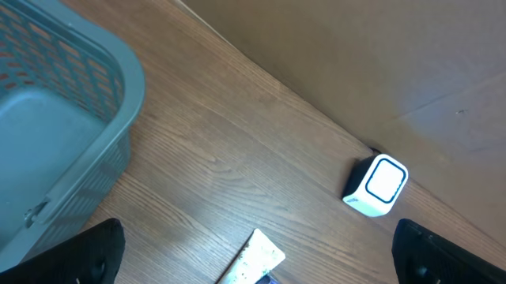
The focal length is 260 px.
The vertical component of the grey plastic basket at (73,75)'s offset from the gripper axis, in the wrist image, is 0.2 cm up.
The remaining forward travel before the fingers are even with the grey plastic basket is 28.1 cm.
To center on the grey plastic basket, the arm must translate left.
